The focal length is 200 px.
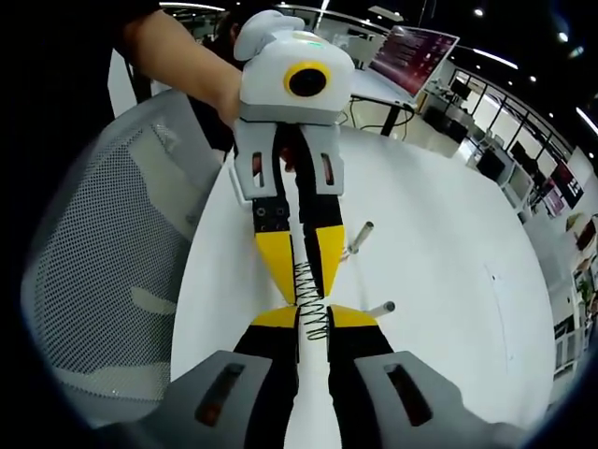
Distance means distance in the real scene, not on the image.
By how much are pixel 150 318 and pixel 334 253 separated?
0.754 ft

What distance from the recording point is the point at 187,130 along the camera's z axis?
0.247 metres

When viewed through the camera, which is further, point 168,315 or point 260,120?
point 168,315

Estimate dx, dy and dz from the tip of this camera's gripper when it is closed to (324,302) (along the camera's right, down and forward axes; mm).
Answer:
(16, 34, 94)

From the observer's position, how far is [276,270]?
4.59 inches

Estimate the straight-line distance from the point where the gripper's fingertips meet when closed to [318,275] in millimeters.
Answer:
26

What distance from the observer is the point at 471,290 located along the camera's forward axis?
26.0cm

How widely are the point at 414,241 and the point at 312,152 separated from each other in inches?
10.27

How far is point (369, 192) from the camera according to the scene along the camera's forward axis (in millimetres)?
363

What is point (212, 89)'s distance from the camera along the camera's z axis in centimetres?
14.4

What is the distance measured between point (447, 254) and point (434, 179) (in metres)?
0.265

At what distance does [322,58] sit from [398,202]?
0.331 metres

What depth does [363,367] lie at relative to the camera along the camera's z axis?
0.051 meters

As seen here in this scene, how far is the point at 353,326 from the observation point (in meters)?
0.081

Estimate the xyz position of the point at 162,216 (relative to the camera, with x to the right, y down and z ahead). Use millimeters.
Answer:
(-193, -5, 212)

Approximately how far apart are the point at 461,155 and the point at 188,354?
15.847ft

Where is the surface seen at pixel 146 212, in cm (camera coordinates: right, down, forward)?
(-19.9, -1.0, 18.5)

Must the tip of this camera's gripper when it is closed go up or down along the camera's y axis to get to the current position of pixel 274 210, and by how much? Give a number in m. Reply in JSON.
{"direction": "up", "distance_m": 0.069}

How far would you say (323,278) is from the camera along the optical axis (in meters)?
0.124

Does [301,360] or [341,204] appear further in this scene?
[341,204]

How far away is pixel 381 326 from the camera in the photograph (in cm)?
20.8

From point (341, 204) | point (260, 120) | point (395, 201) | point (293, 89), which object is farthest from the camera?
point (395, 201)

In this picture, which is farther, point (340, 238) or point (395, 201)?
point (395, 201)

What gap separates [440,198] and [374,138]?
0.259 metres

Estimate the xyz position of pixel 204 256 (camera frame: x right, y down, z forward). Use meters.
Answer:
(-0.131, 0.046, 0.224)

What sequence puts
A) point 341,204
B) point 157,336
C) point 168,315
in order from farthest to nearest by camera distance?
point 341,204 → point 168,315 → point 157,336

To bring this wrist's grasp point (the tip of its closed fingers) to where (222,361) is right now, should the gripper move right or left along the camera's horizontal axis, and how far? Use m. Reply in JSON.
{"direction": "left", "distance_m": 0.034}
